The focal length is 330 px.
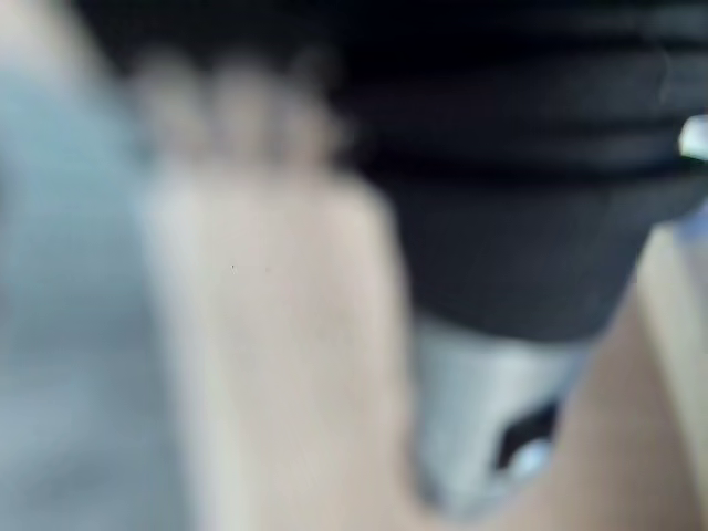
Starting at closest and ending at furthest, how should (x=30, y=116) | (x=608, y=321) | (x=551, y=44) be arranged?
(x=551, y=44), (x=608, y=321), (x=30, y=116)

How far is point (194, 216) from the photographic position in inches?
6.67

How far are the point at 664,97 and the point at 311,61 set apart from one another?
6.0 cm

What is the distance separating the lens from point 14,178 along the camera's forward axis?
16.6 centimetres

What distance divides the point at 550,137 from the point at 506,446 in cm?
7.5

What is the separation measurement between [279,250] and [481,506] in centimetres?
13.0

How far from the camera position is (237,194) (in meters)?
0.109

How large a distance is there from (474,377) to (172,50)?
101mm

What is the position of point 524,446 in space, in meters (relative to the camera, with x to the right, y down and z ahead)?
(0.042, 0.045, 0.088)

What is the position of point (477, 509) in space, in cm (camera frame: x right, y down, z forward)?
(3.4, 6.9, 9.9)

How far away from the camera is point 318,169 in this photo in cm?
8.9

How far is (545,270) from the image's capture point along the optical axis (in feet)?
0.207

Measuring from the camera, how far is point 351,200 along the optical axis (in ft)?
0.499

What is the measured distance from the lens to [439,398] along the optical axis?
0.084 meters

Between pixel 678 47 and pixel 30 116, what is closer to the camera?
pixel 678 47

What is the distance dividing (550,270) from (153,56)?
9.8 centimetres

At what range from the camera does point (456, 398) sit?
8.2cm

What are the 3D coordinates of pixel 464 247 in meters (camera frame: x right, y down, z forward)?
(0.019, -0.005, 0.065)

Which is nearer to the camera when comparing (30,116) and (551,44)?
(551,44)

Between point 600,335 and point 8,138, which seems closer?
point 600,335

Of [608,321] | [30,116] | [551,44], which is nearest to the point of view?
[551,44]

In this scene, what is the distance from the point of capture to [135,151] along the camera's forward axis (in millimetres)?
163
